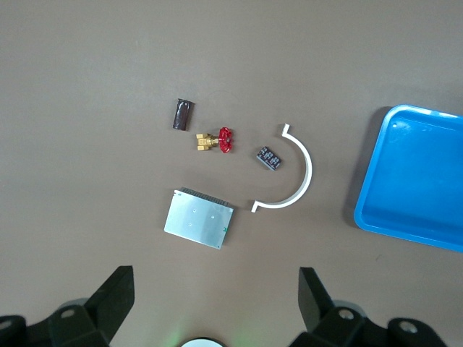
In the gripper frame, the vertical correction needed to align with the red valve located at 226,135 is 109mm up.
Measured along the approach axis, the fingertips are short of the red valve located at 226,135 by 407mm.
